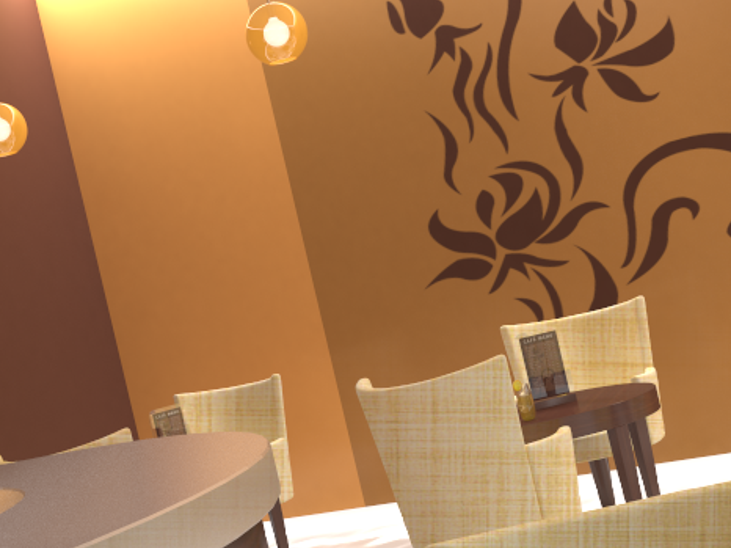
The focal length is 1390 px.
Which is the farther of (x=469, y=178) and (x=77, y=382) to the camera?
(x=77, y=382)

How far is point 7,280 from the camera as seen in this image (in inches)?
320

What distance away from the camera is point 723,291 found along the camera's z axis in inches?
280

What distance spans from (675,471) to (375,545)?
5.42 ft

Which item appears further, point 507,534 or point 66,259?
point 66,259

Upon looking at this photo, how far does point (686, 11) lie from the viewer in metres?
7.07

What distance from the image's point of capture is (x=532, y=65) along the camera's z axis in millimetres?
7463

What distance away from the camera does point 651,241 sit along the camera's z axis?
7261 mm

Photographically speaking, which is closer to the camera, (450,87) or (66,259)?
(450,87)

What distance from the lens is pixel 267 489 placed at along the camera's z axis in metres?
2.54

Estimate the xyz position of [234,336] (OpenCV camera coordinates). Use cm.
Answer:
(-80, 38, 849)

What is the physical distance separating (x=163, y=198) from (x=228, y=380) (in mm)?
1197

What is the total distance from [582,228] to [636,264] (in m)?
0.34

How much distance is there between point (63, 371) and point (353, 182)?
212 centimetres

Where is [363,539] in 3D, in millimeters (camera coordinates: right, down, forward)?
(-13, 1477, 7715)

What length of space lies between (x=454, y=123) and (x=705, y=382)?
195 cm

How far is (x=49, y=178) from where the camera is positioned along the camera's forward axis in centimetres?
867

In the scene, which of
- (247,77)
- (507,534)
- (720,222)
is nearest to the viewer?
(507,534)

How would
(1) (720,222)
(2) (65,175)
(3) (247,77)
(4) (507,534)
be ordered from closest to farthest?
(4) (507,534) → (1) (720,222) → (3) (247,77) → (2) (65,175)

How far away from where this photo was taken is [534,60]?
746 cm

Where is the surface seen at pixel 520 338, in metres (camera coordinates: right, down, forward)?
(0.66, 0.28, 5.98)

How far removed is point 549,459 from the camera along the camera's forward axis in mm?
5037

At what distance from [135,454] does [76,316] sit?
552cm
